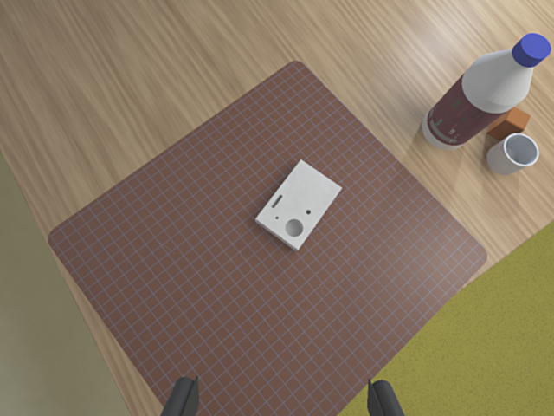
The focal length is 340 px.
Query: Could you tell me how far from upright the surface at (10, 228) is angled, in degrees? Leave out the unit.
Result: 0
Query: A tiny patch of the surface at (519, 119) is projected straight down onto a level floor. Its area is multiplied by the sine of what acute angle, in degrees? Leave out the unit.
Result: 90
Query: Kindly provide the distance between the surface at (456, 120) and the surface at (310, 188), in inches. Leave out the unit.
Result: 8
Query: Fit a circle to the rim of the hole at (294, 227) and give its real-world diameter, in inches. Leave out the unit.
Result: 1
